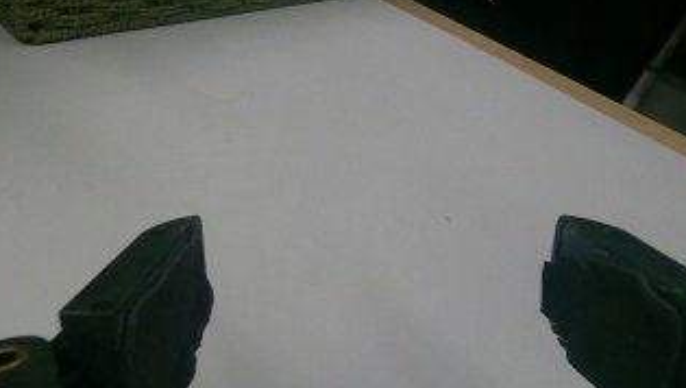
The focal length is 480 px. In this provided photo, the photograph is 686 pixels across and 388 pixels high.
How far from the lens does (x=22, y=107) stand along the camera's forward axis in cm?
23.7

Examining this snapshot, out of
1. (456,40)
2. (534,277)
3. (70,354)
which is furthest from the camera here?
(456,40)

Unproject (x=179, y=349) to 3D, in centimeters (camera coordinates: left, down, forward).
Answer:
(2.6, 2.5, 7.4)

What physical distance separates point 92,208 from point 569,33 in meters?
1.722

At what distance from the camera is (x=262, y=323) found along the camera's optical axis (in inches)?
6.85

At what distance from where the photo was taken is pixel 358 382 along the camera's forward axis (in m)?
0.164

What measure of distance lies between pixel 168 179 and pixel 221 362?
0.098 meters

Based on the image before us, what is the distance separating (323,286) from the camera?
0.193 meters

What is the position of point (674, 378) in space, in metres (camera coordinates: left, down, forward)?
(-0.047, 0.026, 0.066)

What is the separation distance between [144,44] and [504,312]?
0.274 meters

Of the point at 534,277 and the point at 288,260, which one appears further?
the point at 534,277

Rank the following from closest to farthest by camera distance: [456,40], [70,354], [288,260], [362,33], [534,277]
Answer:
[70,354] → [288,260] → [534,277] → [362,33] → [456,40]

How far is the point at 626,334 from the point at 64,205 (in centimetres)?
20.3

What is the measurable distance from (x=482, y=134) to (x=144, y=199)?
0.218 m

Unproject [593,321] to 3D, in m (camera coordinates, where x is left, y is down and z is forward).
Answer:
(-0.043, 0.022, 0.081)

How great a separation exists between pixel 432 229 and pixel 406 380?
85 mm

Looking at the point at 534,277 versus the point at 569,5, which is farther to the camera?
the point at 569,5

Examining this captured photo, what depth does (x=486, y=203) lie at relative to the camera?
262mm

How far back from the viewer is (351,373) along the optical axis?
0.167 m

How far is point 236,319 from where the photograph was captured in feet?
0.566

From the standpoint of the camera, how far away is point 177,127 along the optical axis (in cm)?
25.3

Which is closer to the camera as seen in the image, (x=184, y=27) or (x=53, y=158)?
(x=53, y=158)

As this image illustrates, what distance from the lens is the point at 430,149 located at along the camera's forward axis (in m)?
0.292
